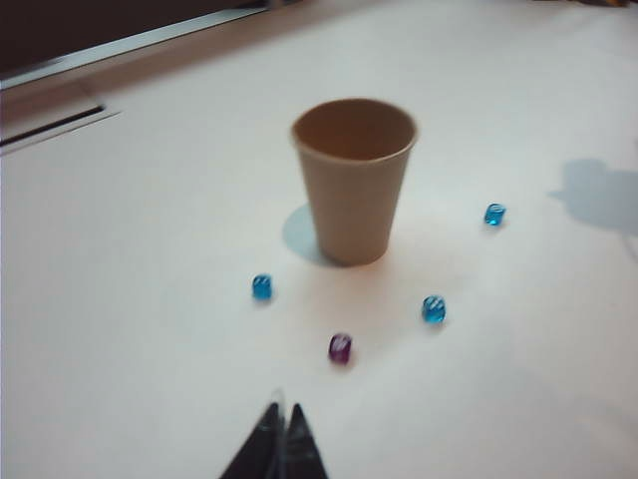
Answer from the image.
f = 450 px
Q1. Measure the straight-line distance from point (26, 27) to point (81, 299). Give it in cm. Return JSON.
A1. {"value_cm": 38.8}

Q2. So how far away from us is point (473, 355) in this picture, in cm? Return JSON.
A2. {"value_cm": 26.4}

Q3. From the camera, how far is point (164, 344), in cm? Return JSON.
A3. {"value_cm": 27.9}

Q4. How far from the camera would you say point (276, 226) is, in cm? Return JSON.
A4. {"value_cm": 35.2}

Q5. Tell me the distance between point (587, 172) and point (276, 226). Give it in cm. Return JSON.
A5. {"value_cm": 26.5}

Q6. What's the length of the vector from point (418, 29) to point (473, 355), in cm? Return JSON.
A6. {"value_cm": 51.7}

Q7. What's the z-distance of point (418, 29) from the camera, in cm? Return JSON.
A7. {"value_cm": 63.2}

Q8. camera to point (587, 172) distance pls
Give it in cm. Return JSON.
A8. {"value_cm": 38.3}

